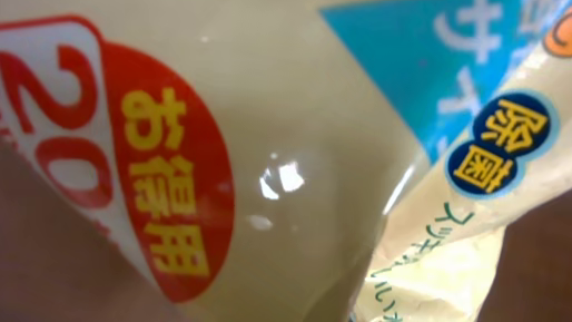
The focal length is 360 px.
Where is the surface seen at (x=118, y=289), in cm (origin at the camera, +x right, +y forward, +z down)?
(-9.4, 20.6, 7.2)

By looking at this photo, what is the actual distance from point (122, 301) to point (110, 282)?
0.042 feet

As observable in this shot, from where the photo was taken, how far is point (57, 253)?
0.196 m

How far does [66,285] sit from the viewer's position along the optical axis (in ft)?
0.641

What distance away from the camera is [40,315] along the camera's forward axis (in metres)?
0.189

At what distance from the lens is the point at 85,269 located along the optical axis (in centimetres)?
20.0

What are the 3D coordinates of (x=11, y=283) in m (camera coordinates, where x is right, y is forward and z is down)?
(-0.139, 0.186, 0.062)

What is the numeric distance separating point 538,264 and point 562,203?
8.7 centimetres

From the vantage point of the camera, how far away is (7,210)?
0.190 metres

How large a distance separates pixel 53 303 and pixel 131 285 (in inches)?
1.49

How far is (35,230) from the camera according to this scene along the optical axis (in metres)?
0.194

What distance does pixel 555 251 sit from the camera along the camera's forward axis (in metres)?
0.380

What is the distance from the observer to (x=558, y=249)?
38.3 cm

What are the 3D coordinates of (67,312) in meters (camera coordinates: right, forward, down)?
(-0.116, 0.194, 0.081)

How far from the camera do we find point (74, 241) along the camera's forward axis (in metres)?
0.200
